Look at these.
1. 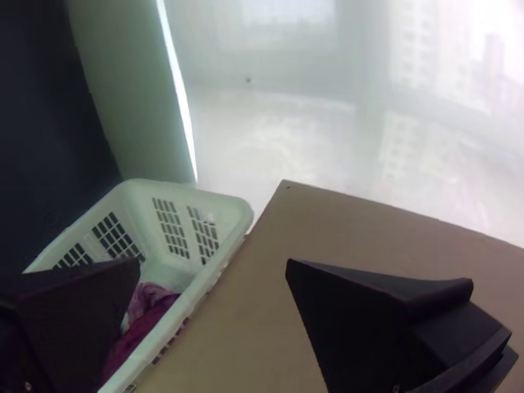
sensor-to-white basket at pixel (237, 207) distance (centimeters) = 46.7
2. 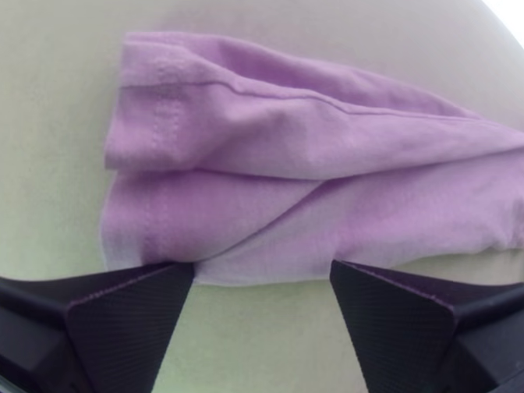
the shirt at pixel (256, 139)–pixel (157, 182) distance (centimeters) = 4.3
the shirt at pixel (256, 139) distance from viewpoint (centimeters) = 10.3
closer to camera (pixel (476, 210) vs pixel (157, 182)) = pixel (157, 182)
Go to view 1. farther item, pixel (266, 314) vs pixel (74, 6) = pixel (74, 6)
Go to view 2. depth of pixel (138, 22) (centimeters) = 9.9
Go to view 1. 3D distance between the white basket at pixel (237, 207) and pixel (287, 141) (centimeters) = 29.6
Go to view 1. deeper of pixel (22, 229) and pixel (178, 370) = pixel (22, 229)
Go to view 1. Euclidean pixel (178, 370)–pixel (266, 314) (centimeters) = 14.2
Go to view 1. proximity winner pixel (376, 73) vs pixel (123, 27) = pixel (376, 73)
